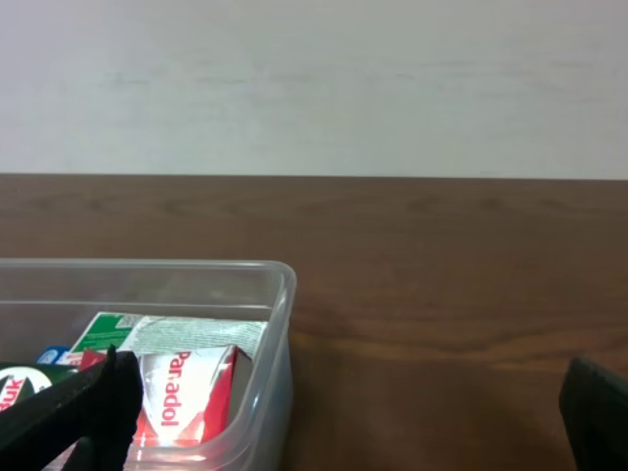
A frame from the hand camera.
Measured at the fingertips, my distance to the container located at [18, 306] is 32.3 centimeters.
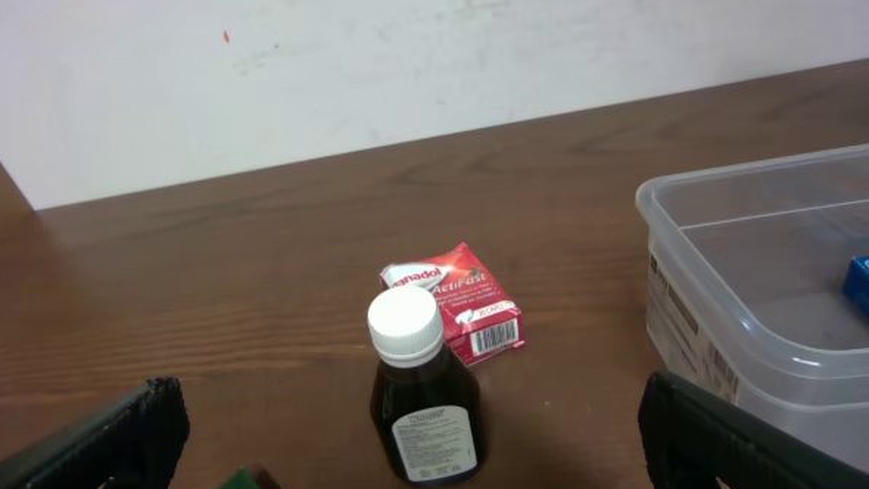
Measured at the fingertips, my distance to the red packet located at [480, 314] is 20.6 centimeters.
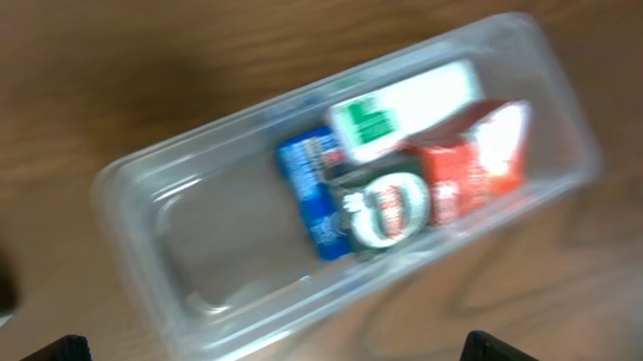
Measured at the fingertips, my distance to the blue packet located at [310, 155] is 23.1 centimeters.
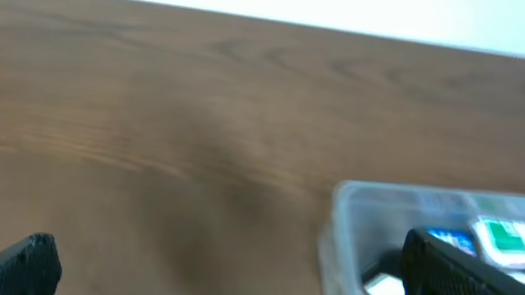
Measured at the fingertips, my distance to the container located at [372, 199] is 31.7 centimeters.
